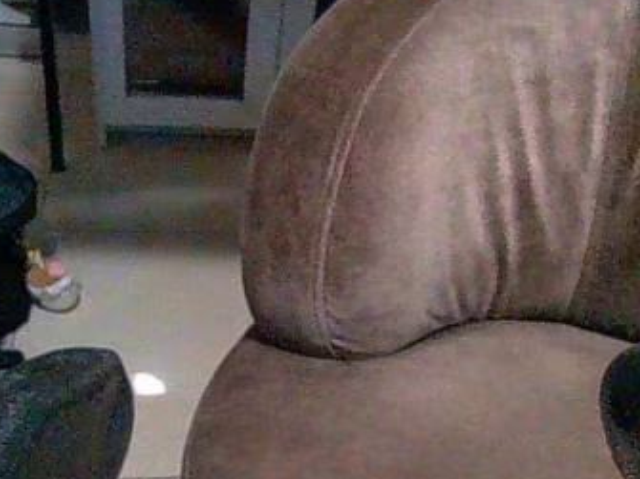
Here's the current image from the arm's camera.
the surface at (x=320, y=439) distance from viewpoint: 58.3 centimetres
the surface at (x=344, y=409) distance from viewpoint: 61.3 centimetres
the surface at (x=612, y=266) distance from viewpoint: 72.2 centimetres
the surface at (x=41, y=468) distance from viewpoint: 7.2 centimetres
